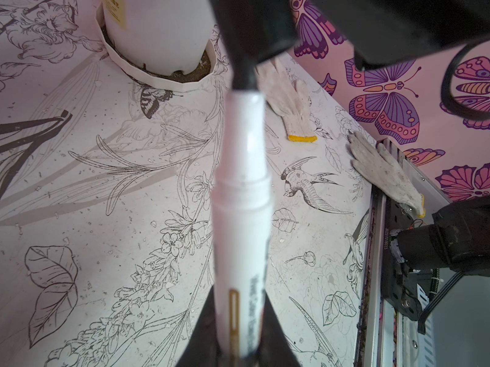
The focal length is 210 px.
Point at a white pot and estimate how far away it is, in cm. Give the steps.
Position in the image: (160, 32)
Edges: (109, 37), (209, 37)
Span in pixels = 209 - 109 = 100 px
Real span ≈ 12.5 cm
Distance = focal length × real span / span in pixels = 210 × 12.5 / 100 = 26.2 cm
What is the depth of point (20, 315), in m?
0.149
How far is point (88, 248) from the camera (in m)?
0.182
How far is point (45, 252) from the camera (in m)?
0.168
